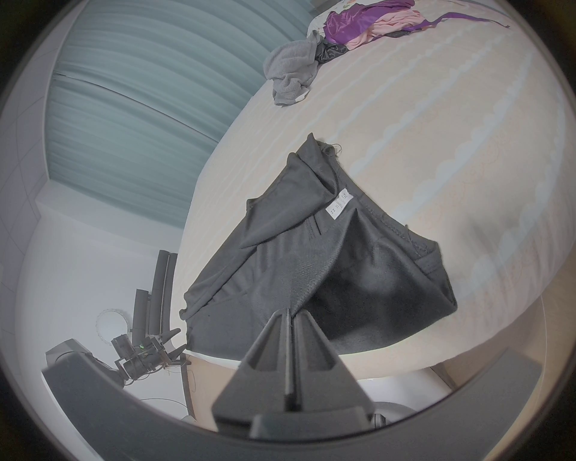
does the camera sit more than 34 inches from the point at (184, 305)
Reply YES or NO.
=> NO
Seen from the camera, which is farther off, the point at (170, 232) or the point at (188, 163)?
=> the point at (170, 232)
What's the distance from my viewpoint to the point at (155, 159)?
=> 51.9 inches
Estimate depth: the point at (230, 96).
=> 42.8 inches
the point at (307, 222) further than 5 inches from cam
Reply YES or NO.
=> YES
